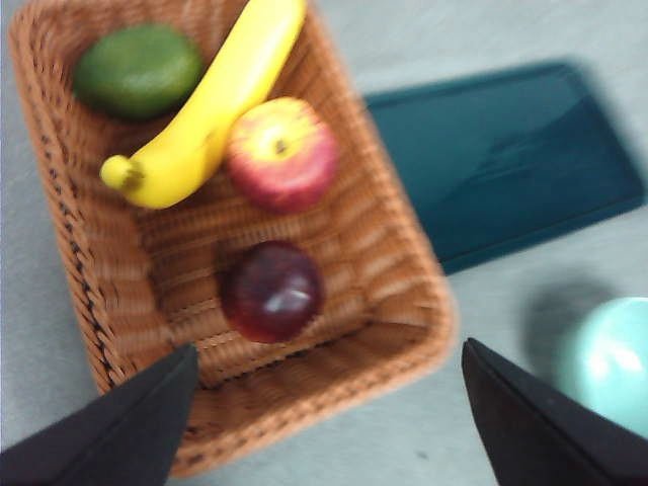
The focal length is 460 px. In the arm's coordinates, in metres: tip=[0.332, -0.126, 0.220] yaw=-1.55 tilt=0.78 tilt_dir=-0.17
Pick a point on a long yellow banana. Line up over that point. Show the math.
Long yellow banana: pixel (219, 96)
Spot straight below the gripper: (286, 396)
Offset right in the image ≈ -0.051 m
Offset up in the image ≈ 0.182 m
Image right, in the arm's axes = (cos(yaw), sin(yaw)) = (cos(-1.55), sin(-1.55)) = (0.021, -1.000)
Image up, in the arm's axes = (-sin(yaw), cos(yaw)) = (1.000, 0.021)
Move = offset right × image right + offset up × image up = -0.051 × (0.021, -1.000) + 0.182 × (1.000, 0.021) = (0.181, 0.055) m
Target = tip + move = (0.332, -0.126) + (0.181, 0.055) = (0.513, -0.071) m
Length of the move = √(0.181² + 0.055²) = 0.189 m
Already lined up (within 0.02 m)? 0.189 ≥ 0.02, so no
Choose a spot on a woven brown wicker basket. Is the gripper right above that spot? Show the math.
Woven brown wicker basket: pixel (71, 201)
Spot straight below the gripper: (286, 396)
Offset right in the image ≈ -0.121 m
Offset up in the image ≈ 0.098 m
Image right, in the arm's axes = (cos(yaw), sin(yaw)) = (cos(-1.55), sin(-1.55)) = (0.021, -1.000)
Image up, in the arm's axes = (-sin(yaw), cos(yaw)) = (1.000, 0.021)
Move = offset right × image right + offset up × image up = -0.121 × (0.021, -1.000) + 0.098 × (1.000, 0.021) = (0.095, 0.123) m
Target = tip + move = (0.332, -0.126) + (0.095, 0.123) = (0.427, -0.003) m
Length of the move = √(0.095² + 0.123²) = 0.155 m
Lined up (within 0.02 m)? 0.155 ≥ 0.02, so no
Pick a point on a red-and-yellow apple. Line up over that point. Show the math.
Red-and-yellow apple: pixel (280, 154)
Spot straight below the gripper: (286, 396)
Offset right in the image ≈ -0.011 m
Offset up in the image ≈ 0.135 m
Image right, in the arm's axes = (cos(yaw), sin(yaw)) = (cos(-1.55), sin(-1.55)) = (0.021, -1.000)
Image up, in the arm's axes = (-sin(yaw), cos(yaw)) = (1.000, 0.021)
Move = offset right × image right + offset up × image up = -0.011 × (0.021, -1.000) + 0.135 × (1.000, 0.021) = (0.135, 0.014) m
Target = tip + move = (0.332, -0.126) + (0.135, 0.014) = (0.467, -0.112) m
Length of the move = √(0.135² + 0.014²) = 0.136 m
Already lined up (within 0.02 m)? 0.136 ≥ 0.02, so no
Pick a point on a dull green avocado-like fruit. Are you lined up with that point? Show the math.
Dull green avocado-like fruit: pixel (138, 69)
Spot straight below the gripper: (286, 396)
Offset right in the image ≈ -0.101 m
Offset up in the image ≈ 0.190 m
Image right, in the arm's axes = (cos(yaw), sin(yaw)) = (cos(-1.55), sin(-1.55)) = (0.021, -1.000)
Image up, in the arm's axes = (-sin(yaw), cos(yaw)) = (1.000, 0.021)
Move = offset right × image right + offset up × image up = -0.101 × (0.021, -1.000) + 0.190 × (1.000, 0.021) = (0.188, 0.105) m
Target = tip + move = (0.332, -0.126) + (0.188, 0.105) = (0.520, -0.021) m
Length of the move = √(0.188² + 0.105²) = 0.215 m
Lined up (within 0.02 m)? 0.215 ≥ 0.02, so no
